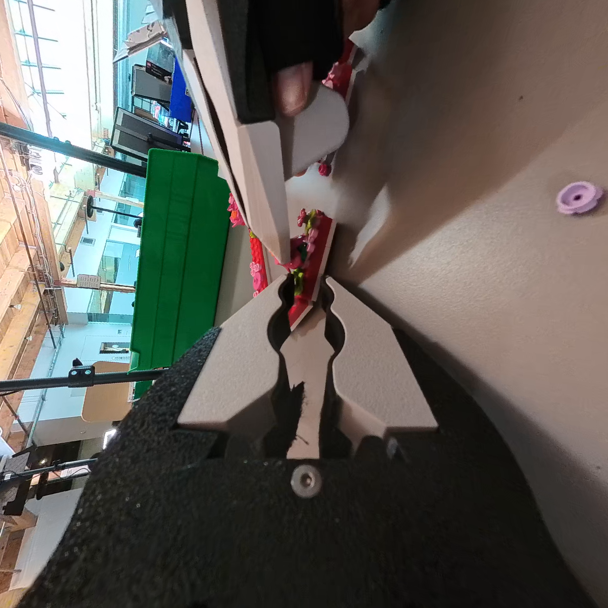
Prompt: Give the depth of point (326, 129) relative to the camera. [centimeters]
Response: Close to 11 centimeters.

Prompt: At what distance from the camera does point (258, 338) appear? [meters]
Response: About 0.09 meters.

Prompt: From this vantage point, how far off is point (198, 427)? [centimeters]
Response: It's 6 centimeters away.

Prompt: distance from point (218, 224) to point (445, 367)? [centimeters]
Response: I'd say 34 centimeters.

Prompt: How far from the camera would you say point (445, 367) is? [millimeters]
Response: It's 91 millimeters away.

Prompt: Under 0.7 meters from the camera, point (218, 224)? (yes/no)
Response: yes

